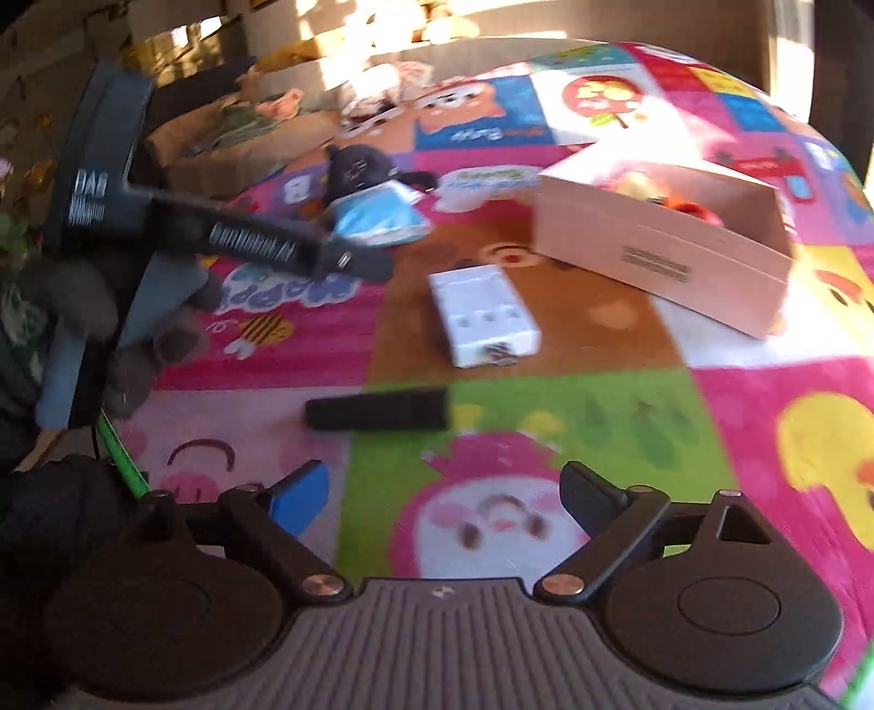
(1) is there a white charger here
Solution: Yes.
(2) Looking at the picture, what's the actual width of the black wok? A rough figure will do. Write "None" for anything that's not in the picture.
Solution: None
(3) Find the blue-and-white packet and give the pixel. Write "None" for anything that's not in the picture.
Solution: [377, 216]
